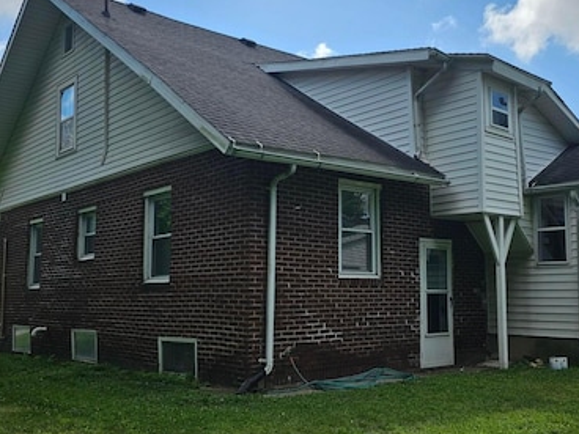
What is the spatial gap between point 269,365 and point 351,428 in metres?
2.83

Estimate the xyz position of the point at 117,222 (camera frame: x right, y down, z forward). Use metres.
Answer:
(-3.01, 0.10, 11.66)

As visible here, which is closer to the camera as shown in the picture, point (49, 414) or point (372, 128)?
point (49, 414)

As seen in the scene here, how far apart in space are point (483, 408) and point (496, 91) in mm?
6079

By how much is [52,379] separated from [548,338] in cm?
812

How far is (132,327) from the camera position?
1093 cm

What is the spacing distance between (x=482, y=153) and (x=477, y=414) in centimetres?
513

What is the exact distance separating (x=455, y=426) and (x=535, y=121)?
26.6ft

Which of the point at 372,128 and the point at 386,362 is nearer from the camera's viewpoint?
the point at 386,362

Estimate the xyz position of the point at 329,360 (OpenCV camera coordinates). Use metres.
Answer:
(0.58, 2.04, 9.25)

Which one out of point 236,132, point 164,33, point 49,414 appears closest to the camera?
point 49,414

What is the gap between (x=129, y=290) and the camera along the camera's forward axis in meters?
11.1

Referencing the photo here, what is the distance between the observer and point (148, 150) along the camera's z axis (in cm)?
1080

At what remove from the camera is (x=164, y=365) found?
10.2 meters

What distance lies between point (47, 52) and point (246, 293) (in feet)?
29.5

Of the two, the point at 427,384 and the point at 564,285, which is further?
the point at 564,285

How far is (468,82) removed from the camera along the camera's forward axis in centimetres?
1065

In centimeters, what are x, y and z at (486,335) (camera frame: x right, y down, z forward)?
(364, 219, 1186)

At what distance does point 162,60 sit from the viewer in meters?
10.9

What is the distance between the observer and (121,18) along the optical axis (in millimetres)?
13311

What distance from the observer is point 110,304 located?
457 inches

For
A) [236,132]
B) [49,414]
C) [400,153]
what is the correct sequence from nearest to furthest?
[49,414], [236,132], [400,153]

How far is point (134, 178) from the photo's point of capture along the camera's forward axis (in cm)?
1132
